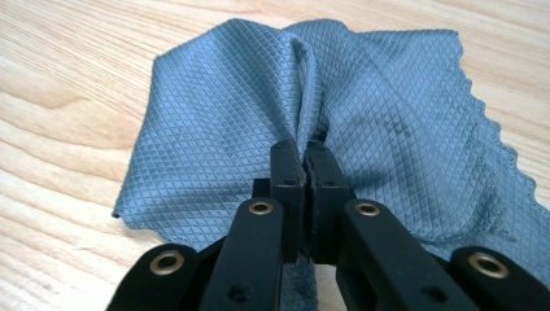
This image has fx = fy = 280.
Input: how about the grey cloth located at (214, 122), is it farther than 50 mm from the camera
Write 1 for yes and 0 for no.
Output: 1
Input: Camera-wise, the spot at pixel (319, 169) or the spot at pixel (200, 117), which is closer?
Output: It looks like the spot at pixel (319, 169) is nearer.
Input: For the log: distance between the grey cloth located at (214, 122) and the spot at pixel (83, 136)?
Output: ~71 mm
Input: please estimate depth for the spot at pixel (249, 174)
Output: Looks like 99 mm.
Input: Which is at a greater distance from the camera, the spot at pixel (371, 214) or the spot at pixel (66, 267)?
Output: The spot at pixel (66, 267) is farther.
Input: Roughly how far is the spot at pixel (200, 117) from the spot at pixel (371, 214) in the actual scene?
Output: ~73 mm
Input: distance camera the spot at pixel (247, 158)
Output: 101 mm or so.
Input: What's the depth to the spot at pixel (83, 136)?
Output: That's 132 mm.
